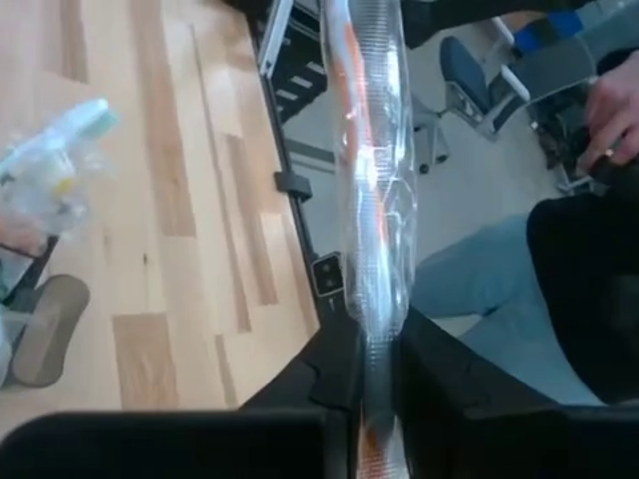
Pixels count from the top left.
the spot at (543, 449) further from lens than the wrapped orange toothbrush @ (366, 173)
No.
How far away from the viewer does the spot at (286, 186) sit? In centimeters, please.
Approx. 55.3 centimeters.
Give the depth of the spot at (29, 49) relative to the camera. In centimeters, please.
Approx. 39.1 centimeters.
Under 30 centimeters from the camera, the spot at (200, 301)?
No.
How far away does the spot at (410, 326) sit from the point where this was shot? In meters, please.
Approx. 0.089 meters.
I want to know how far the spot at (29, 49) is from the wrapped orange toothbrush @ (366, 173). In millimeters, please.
Approx. 428 millimeters.
